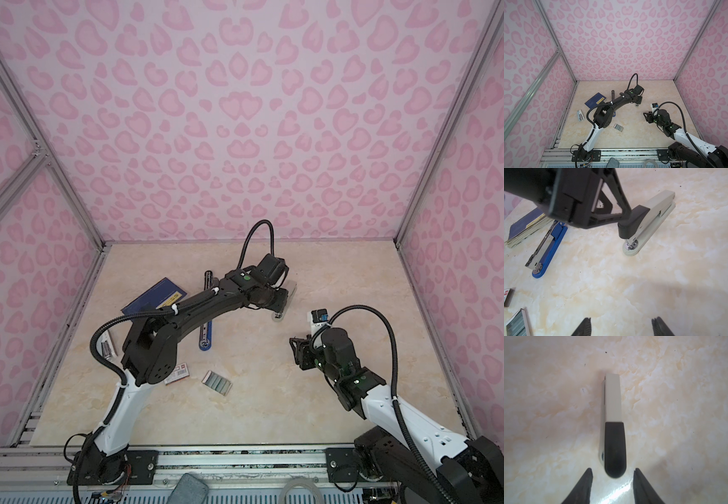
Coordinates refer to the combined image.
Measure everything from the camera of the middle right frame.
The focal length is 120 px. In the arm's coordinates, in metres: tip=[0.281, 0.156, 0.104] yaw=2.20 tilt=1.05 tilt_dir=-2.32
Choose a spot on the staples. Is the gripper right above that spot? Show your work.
Staples: at (516, 331)
Where the gripper would land: (640, 327)
Gap right in the picture: about -0.244 m
Gap up in the picture: about 0.000 m
Picture right, in the arm's axes = (cos(yaw), sin(yaw)) = (cos(2.20), sin(2.20)) = (-0.589, 0.808)
Picture up, in the arm's axes = (-sin(yaw), cos(yaw)) = (-0.808, -0.589)
Move = gap right * picture right + gap up * picture up = -0.244 * (-0.589, 0.808) + 0.000 * (-0.808, -0.589) = (0.144, -0.197) m
Goal = tip + move = (0.281, 0.156) + (0.144, -0.197) = (0.425, -0.041) m
Distance to move = sqrt(0.144^2 + (-0.197)^2) = 0.244 m
Lined up (within 0.02 m)? 0.244 >= 0.02, so no
